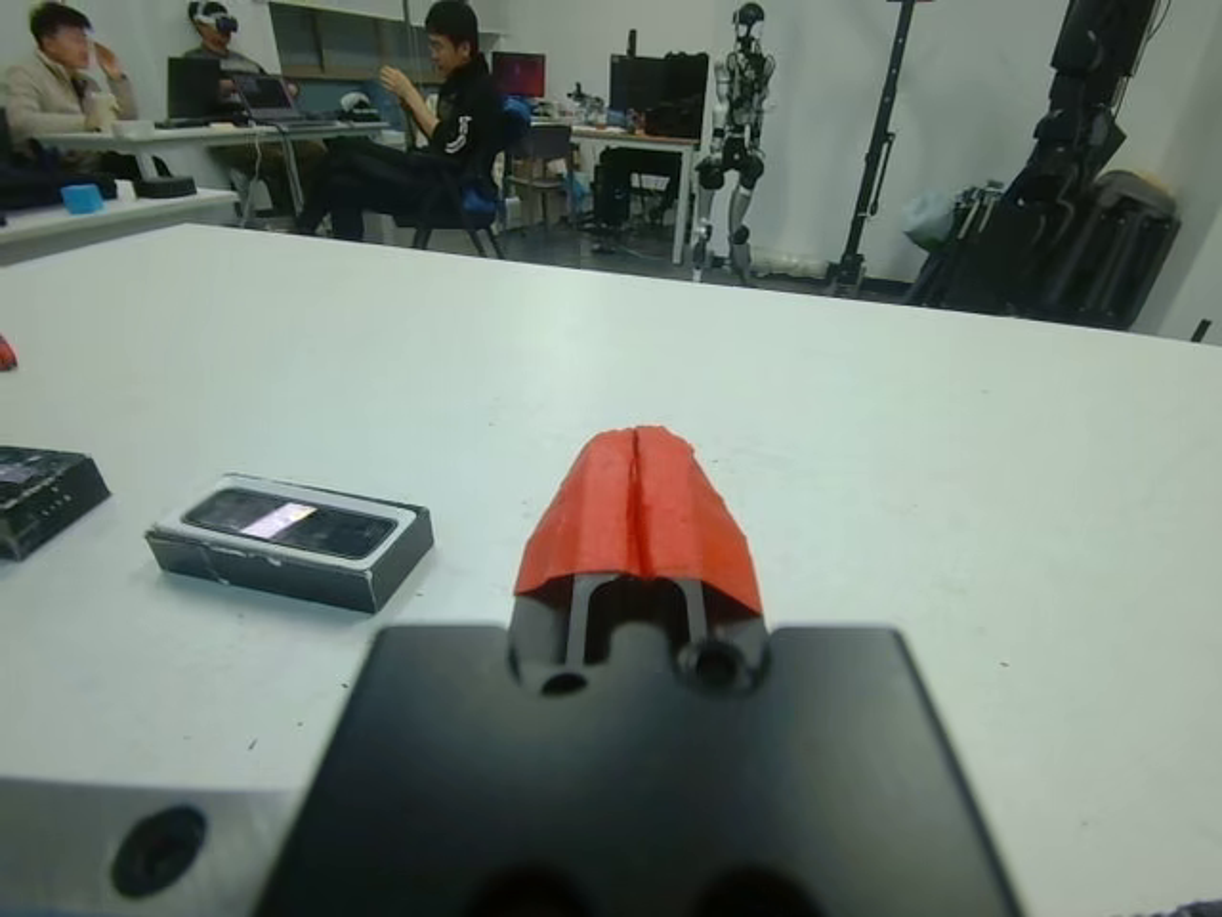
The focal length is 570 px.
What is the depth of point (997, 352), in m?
0.523
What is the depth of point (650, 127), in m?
3.393
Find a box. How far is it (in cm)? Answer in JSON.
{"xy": [270, 535], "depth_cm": 23.6}
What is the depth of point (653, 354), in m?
0.481
